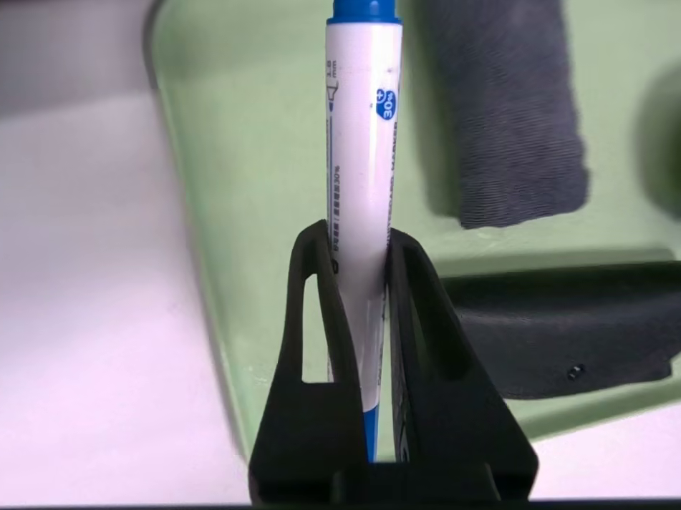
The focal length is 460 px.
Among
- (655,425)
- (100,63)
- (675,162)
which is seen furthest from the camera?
(655,425)

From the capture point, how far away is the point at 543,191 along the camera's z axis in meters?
0.214

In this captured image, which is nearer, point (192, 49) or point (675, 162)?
point (192, 49)

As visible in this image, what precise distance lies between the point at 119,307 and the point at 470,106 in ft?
0.646

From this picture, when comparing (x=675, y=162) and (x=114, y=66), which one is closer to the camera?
(x=114, y=66)

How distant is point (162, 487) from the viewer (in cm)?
24.6

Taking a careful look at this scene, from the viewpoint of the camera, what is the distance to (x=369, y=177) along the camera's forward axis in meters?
0.116

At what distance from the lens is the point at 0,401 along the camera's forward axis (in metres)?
0.226

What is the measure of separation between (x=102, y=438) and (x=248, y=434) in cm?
7.7

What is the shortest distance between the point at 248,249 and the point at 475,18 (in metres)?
0.150

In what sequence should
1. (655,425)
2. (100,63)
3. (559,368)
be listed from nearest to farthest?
(100,63)
(559,368)
(655,425)

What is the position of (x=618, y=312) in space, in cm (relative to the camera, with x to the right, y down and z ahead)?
(14.0, 2.9, 23.7)

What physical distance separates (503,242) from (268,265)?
13.0cm

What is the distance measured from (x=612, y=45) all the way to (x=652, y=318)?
14.9 cm

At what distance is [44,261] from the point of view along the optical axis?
22.2 centimetres

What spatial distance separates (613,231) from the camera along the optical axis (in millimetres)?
271

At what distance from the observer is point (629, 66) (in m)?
0.261

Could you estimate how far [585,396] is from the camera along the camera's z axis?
0.923 feet

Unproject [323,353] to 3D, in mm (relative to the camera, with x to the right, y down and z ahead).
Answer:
(-10, 54, 250)

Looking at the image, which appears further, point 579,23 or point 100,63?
point 579,23

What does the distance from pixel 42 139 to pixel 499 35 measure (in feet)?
0.709

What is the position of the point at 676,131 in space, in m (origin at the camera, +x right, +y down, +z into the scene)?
(0.193, -0.071, 0.271)

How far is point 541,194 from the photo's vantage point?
0.214m
